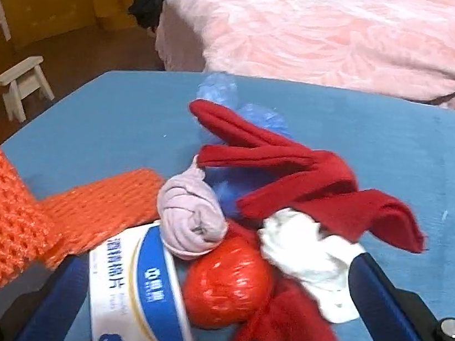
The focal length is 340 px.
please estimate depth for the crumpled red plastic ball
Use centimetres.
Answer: 17.6 centimeters
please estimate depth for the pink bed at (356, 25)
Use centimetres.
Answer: 58.4 centimeters
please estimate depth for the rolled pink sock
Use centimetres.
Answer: 19.2 centimeters
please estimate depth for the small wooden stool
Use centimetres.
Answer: 159.3 centimeters
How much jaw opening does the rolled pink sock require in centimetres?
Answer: 3.8 centimeters
